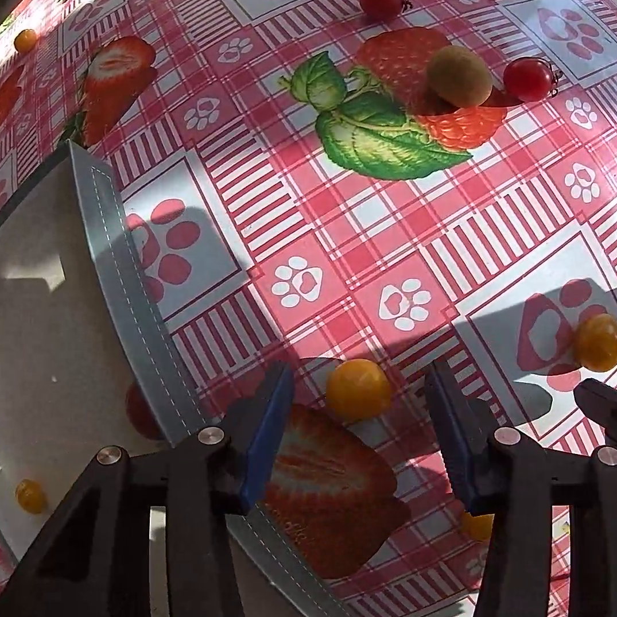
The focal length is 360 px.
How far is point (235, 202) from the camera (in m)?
0.139
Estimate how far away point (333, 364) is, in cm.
12.9
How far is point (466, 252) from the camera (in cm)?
13.2
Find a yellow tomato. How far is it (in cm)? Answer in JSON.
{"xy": [357, 388], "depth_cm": 11.5}
